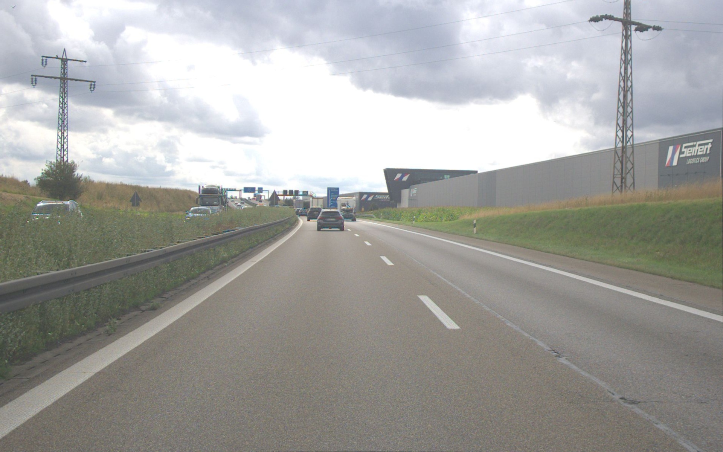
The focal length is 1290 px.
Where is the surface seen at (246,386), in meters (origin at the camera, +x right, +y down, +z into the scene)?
(-0.96, 1.39, 10.94)

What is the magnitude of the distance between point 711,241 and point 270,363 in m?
28.0

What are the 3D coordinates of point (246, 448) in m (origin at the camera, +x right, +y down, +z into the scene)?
(-0.72, 1.43, 8.19)

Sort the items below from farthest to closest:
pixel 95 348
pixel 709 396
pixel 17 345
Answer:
1. pixel 95 348
2. pixel 17 345
3. pixel 709 396

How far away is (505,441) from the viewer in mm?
8505

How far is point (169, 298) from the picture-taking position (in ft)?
70.7

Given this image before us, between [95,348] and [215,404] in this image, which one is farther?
[95,348]

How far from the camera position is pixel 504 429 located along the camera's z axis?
8.85 meters

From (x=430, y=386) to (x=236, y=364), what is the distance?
2405mm

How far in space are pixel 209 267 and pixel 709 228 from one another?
17592 mm

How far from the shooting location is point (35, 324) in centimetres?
1265

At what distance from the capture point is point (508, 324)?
55.5 feet

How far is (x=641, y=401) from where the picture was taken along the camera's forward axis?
1029 cm

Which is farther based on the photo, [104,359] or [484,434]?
[104,359]

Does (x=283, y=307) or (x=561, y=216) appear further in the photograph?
(x=561, y=216)

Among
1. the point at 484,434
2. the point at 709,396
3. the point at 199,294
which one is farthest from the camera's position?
the point at 199,294

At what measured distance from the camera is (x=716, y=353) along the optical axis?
1374 cm

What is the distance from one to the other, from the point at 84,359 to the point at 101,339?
222cm

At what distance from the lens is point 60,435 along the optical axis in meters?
8.52

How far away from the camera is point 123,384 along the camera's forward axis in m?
11.0

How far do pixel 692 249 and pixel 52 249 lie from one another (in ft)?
84.6

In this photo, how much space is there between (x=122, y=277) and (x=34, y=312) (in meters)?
4.88

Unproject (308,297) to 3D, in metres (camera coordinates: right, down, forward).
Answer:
(-0.84, 1.26, 21.52)
